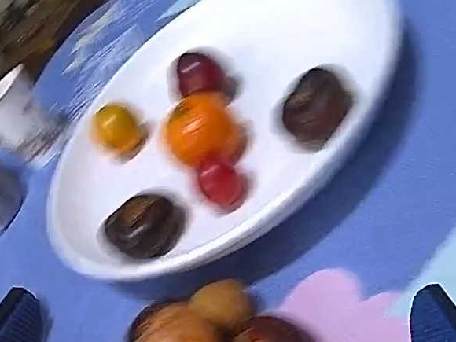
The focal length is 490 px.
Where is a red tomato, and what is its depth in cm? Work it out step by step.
Position in the image: (222, 184)
Endpoints: (200, 163), (240, 203)
Span in the image = √((240 - 200)² + (203 - 163)²) = 57 px
Actual span ≈ 2.8 cm
Distance from the camera = focal length · actual span / span in the image = 490 · 2.8 / 57 = 24.1 cm
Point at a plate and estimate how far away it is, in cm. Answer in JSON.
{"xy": [284, 20], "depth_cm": 33.6}
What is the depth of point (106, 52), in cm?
55.5
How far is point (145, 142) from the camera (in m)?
0.352
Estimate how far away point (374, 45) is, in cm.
24.1
